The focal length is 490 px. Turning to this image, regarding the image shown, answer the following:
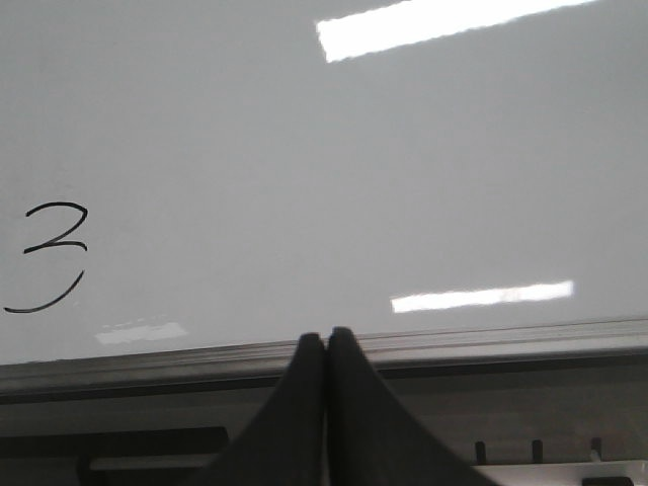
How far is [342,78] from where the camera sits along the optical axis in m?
0.34

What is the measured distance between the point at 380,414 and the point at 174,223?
0.30 meters

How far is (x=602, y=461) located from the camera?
35.8 cm

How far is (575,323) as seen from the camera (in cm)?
28.7

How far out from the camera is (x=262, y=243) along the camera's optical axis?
337 millimetres

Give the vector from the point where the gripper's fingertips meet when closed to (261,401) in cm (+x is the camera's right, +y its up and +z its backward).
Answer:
(-4.7, -8.5, -22.6)

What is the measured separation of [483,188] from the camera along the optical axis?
31.1 cm

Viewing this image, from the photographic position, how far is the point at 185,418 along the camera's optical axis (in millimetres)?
376

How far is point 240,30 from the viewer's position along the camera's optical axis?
0.37m

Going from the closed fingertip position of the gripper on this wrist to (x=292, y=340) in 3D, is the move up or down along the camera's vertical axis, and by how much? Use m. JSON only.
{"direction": "down", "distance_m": 0.038}

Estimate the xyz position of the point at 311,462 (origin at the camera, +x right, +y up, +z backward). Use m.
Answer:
(-0.002, -0.031, -0.067)

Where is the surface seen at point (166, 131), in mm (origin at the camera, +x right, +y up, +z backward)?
(-120, 75, -370)

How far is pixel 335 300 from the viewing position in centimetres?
31.9

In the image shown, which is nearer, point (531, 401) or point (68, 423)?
point (531, 401)

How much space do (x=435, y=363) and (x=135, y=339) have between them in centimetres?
20.4

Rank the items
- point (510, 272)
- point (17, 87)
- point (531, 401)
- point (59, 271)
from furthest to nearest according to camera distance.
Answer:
1. point (17, 87)
2. point (59, 271)
3. point (531, 401)
4. point (510, 272)

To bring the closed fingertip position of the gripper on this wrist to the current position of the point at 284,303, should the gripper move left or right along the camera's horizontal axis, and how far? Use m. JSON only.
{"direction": "left", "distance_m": 0.030}

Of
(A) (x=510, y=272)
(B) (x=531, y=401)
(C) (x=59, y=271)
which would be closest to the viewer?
(A) (x=510, y=272)

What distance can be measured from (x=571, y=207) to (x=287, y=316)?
187 mm

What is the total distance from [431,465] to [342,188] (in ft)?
0.90

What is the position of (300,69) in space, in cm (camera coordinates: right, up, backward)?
(-2.0, 11.6, -35.4)

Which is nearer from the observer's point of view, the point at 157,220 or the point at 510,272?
the point at 510,272

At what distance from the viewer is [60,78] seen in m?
0.40

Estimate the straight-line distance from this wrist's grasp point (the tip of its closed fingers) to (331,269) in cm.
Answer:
20.6

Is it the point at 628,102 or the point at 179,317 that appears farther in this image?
the point at 179,317

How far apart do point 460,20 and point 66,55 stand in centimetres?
30.7

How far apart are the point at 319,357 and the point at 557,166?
0.843 feet
